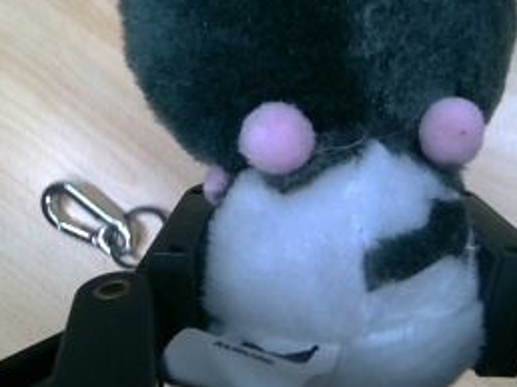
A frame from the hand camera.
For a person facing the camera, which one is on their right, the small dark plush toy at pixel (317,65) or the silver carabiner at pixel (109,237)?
the silver carabiner

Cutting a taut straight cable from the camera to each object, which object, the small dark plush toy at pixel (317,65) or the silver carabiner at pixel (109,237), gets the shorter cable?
the small dark plush toy

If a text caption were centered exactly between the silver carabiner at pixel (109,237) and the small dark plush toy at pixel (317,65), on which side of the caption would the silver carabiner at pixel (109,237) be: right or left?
left

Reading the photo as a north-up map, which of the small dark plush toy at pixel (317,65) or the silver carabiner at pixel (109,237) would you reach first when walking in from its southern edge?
the silver carabiner

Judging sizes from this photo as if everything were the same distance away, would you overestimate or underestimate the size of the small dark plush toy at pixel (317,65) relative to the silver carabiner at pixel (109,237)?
overestimate

